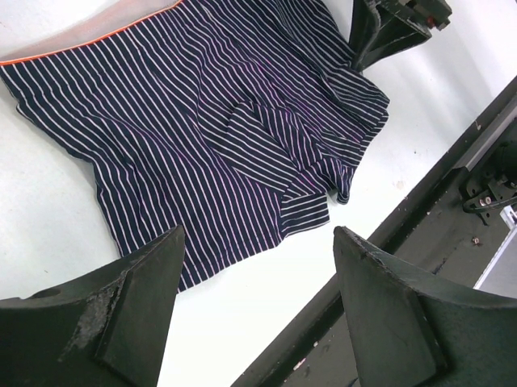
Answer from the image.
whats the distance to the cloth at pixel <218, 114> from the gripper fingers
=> Distance is 17.8 cm.
